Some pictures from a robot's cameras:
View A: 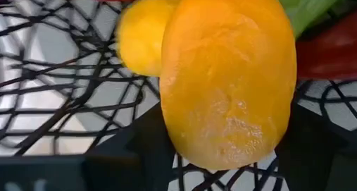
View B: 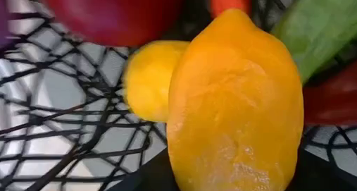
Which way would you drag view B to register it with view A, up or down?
up

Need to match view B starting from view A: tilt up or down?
up

